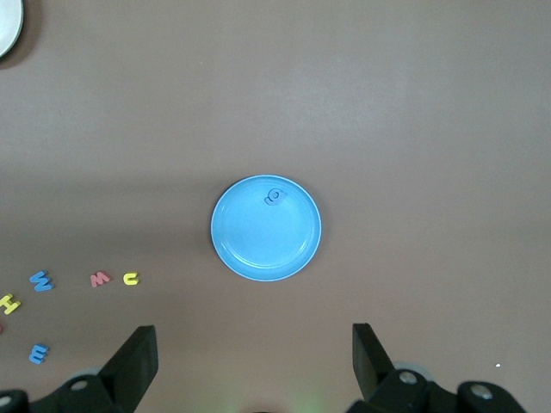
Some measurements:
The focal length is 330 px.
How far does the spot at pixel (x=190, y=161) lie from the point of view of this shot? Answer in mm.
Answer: around 597 mm
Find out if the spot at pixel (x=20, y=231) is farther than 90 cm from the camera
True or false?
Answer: false
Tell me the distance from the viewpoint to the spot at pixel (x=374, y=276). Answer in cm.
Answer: around 64.7 cm
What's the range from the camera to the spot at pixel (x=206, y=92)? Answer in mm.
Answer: around 574 mm
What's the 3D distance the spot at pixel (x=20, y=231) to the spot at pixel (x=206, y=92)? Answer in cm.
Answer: around 43.5 cm
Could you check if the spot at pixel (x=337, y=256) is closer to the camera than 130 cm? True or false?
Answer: true
